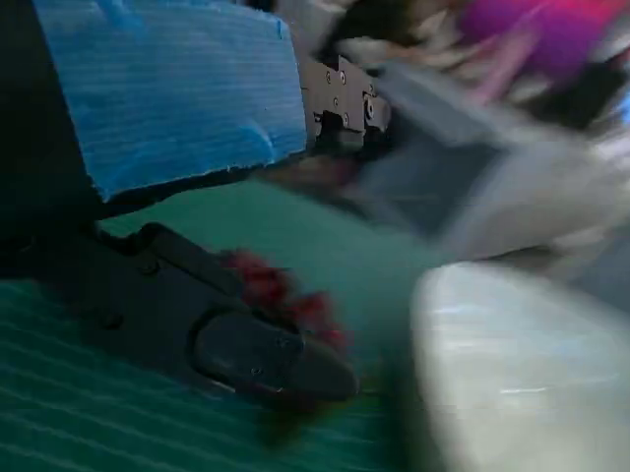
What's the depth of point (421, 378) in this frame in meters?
Roughly 0.201 m
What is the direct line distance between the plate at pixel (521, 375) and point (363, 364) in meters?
Roughly 0.139 m
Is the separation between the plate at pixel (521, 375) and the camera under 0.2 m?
No
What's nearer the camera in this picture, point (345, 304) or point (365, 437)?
Point (365, 437)
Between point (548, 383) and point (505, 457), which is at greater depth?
Point (548, 383)
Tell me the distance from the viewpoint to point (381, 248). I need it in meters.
Roughly 0.390 m
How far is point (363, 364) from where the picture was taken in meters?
Roughly 0.250 m
